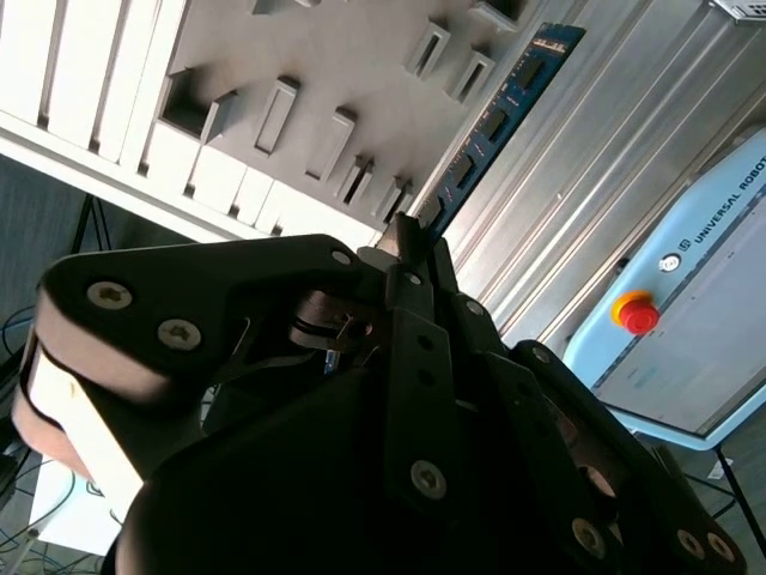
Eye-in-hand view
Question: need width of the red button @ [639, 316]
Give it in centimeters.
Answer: Approx. 2.9 cm.

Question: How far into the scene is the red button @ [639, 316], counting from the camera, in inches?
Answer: Approx. 15.4 in.

